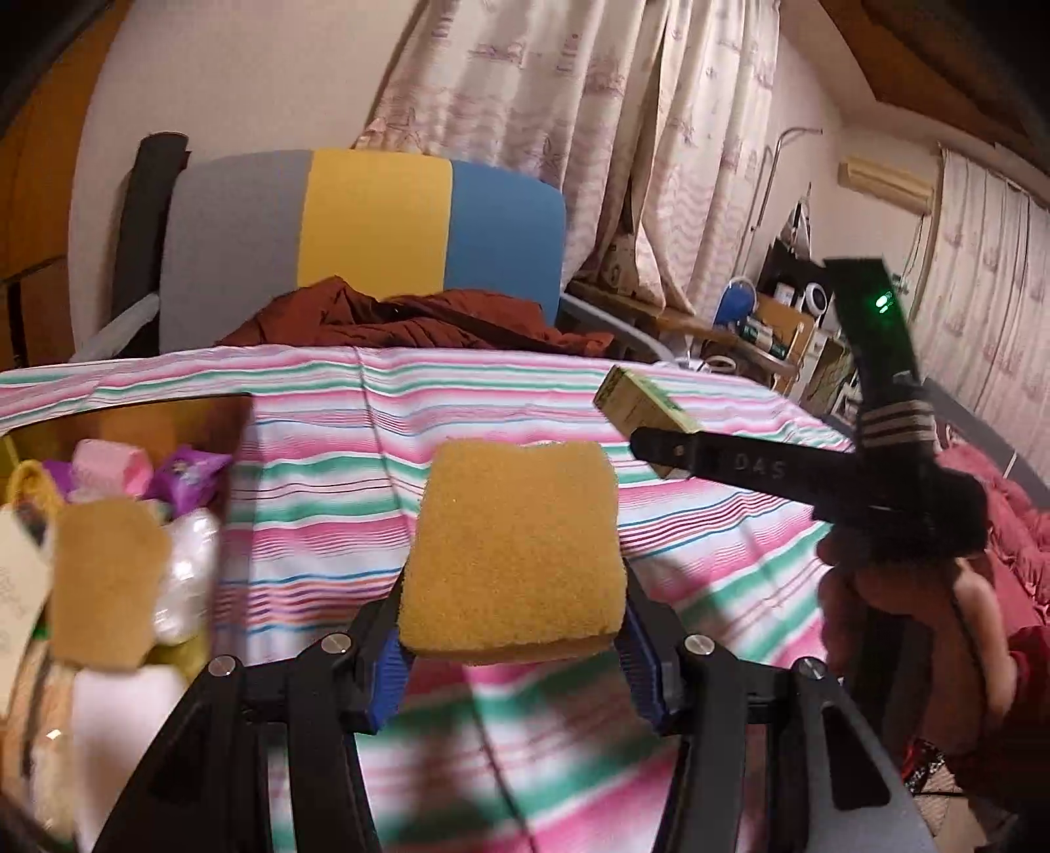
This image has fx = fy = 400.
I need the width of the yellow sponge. 5.0 cm
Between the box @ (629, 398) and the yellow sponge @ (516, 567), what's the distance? 16.8 cm
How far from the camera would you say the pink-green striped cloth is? 12.5 cm
